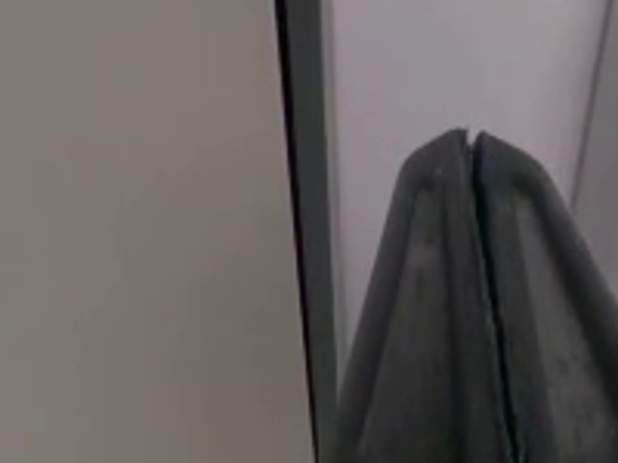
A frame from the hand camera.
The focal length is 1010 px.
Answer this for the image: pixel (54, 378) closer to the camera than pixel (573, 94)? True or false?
true
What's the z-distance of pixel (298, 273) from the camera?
That's 0.406 meters.
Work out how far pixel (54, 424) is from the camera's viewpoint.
I'd estimate 0.457 meters.
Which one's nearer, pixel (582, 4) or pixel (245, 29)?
Pixel (245, 29) is nearer the lens.
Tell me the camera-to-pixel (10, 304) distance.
It's 0.406 meters away.
